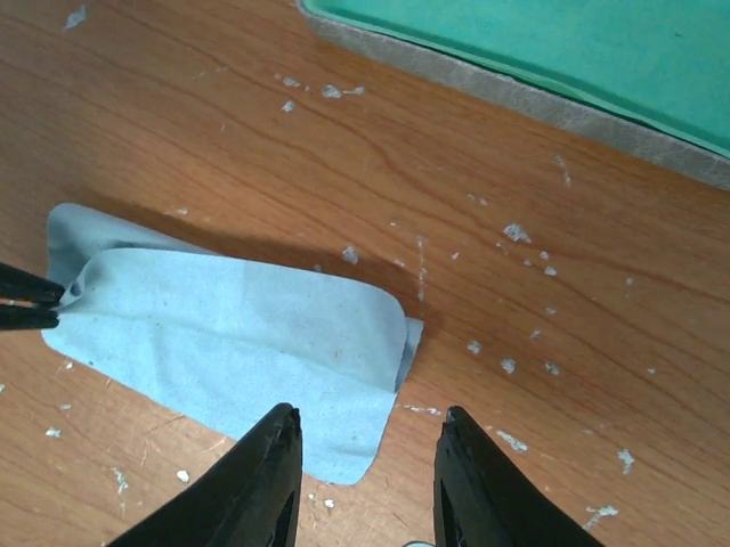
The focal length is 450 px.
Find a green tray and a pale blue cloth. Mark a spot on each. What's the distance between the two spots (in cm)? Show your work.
Green tray: pixel (645, 62), depth ≈ 14.2 cm
Pale blue cloth: pixel (224, 339), depth ≈ 16.1 cm
Offset across the image ≈ 16.9 cm
Depth offset = 16.1 - 14.2 = 1.9 cm
Straight-line distance = √(offset across the image² + depth offset²) = √(16.9² + 1.9²) = 17.0 cm
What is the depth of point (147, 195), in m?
0.171
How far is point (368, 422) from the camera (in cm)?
15.2
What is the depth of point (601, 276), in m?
0.143
